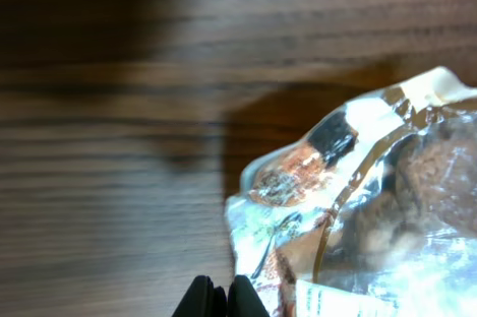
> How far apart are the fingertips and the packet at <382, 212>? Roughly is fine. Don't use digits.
Seven centimetres
